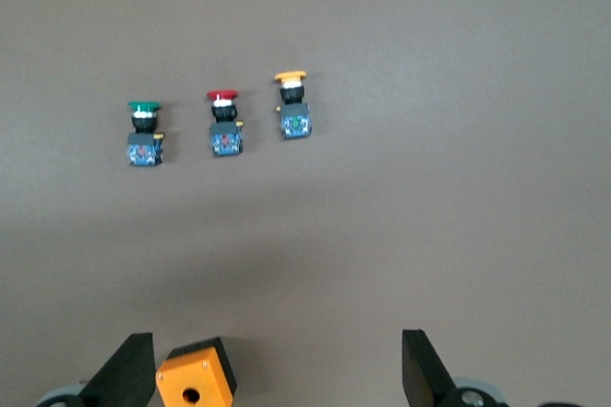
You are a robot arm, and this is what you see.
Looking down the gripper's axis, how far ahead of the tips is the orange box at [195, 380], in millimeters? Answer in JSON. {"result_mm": 327}
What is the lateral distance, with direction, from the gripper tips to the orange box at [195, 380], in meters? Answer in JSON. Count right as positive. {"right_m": -0.120}
